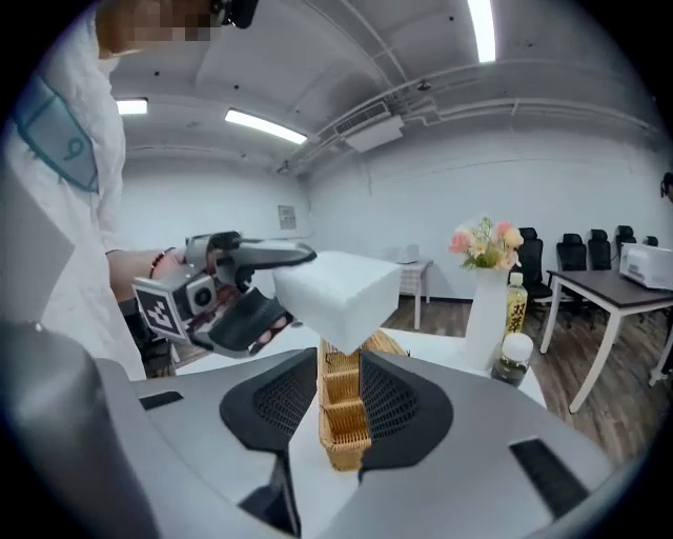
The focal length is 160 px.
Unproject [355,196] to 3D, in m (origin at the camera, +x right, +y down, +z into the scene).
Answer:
(0.383, -1.501, 2.983)

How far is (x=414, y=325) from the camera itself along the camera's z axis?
1776 mm

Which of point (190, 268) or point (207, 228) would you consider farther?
point (207, 228)

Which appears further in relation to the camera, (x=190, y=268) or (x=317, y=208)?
(x=317, y=208)

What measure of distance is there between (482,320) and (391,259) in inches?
81.26

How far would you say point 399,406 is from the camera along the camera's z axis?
6.1cm

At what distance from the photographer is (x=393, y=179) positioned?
8.023 ft

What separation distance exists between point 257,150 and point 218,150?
28.87 inches

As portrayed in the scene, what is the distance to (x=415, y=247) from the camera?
208.9cm

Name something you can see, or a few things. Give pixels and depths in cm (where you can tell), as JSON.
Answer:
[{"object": "basket", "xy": [343, 421]}, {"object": "pack", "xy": [339, 292], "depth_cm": 9.8}]

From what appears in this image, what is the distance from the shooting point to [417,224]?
93.70 inches

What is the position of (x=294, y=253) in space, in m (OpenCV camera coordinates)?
(-0.039, -0.017, 0.145)

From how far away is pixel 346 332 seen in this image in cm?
9.8

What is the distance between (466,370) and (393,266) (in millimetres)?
365

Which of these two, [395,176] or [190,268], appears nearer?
[190,268]

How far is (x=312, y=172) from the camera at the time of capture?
3529 mm

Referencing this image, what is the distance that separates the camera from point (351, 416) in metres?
0.184

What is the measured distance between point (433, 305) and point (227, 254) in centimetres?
277.2
